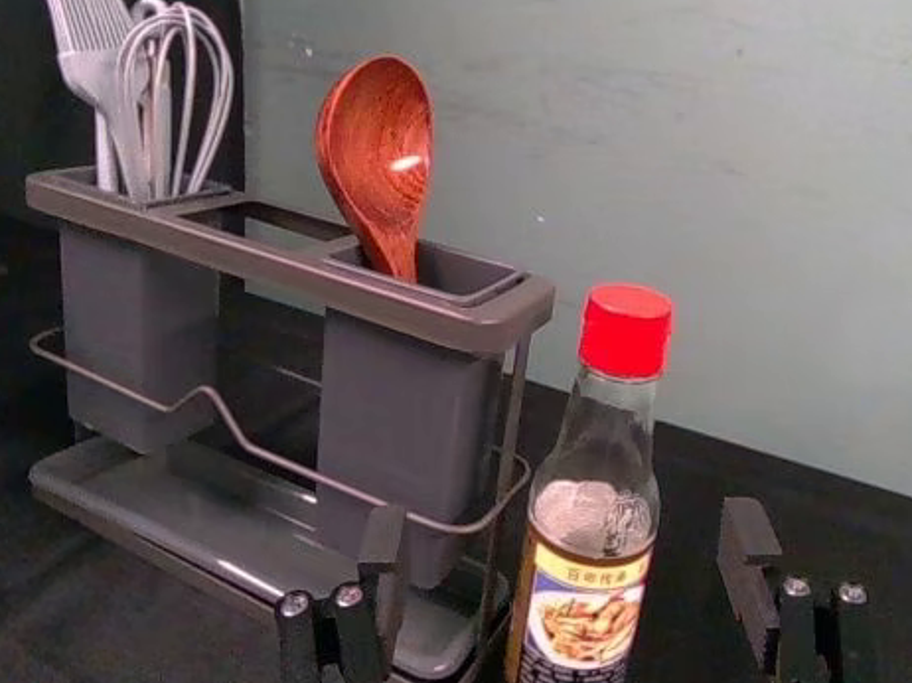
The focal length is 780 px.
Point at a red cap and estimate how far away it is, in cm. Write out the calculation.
Pixel: (624, 336)
Edges: (583, 325), (667, 337)
Size in pixels = √((667 − 583)² + (337 − 325)²) = 85 px
True size ≈ 2.7 cm
Distance from the camera = focal length × true size / size in pixels = 780 × 2.7 / 85 = 24.8 cm
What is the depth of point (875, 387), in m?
0.776
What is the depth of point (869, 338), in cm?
76.8
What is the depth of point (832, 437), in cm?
80.5
